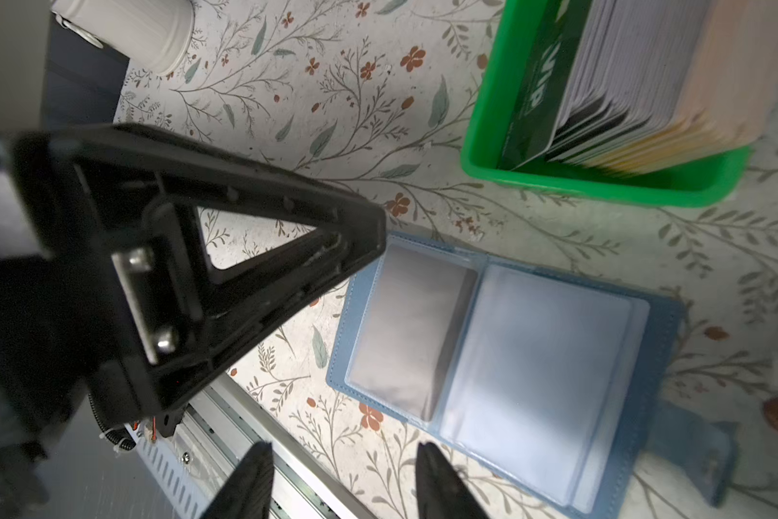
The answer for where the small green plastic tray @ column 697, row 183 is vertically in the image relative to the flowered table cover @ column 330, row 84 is down.
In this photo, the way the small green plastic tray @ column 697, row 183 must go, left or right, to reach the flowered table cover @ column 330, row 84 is left.
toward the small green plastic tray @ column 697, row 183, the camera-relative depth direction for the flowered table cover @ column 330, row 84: closer
